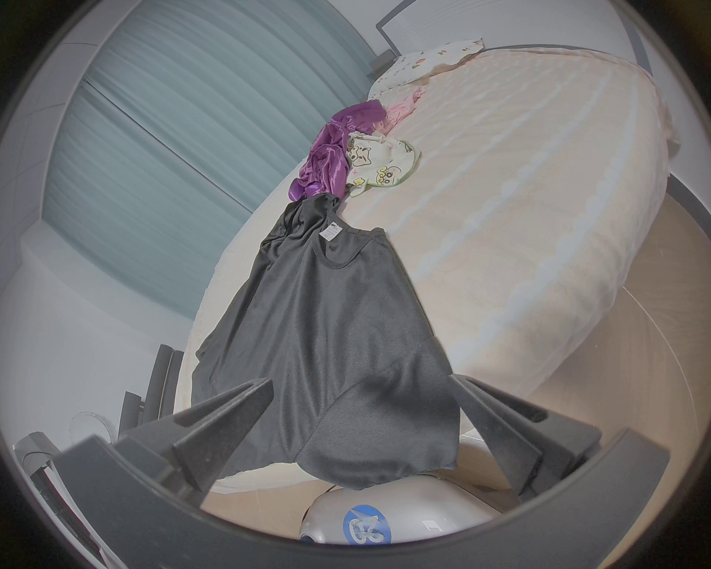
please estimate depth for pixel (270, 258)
Looks like 39.3 cm.
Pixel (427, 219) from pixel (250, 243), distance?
Estimated: 72.0 cm.
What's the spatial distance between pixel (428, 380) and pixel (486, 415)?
~6.2 cm
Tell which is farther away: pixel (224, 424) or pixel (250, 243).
The more distant is pixel (250, 243).
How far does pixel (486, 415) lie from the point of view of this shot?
Somewhere near 5.8 cm.
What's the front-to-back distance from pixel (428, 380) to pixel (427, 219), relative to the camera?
About 7.6 cm further away.
